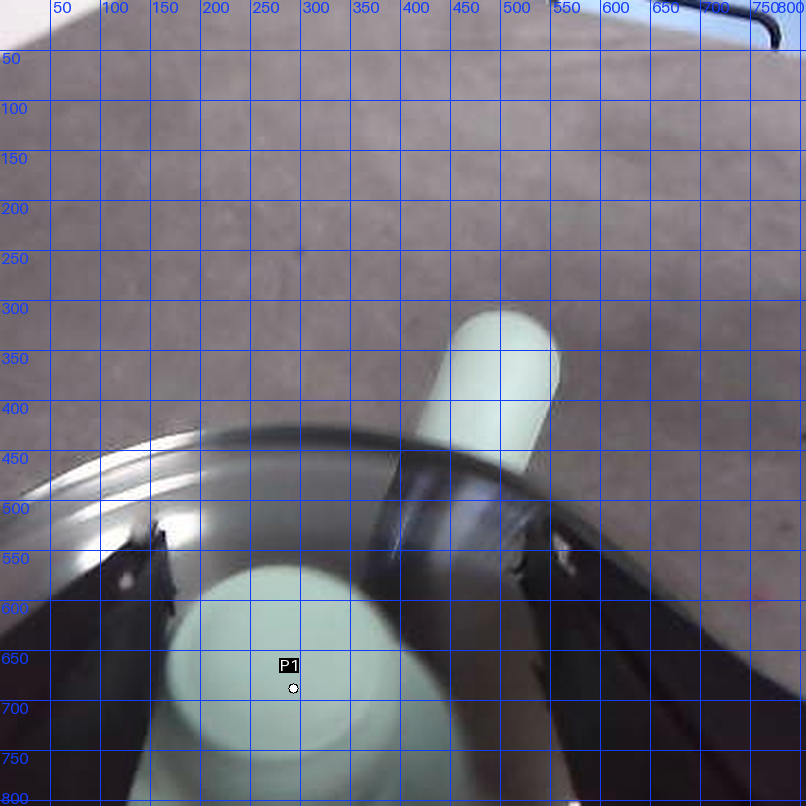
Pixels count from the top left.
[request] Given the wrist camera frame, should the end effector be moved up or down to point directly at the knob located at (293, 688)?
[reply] Down.
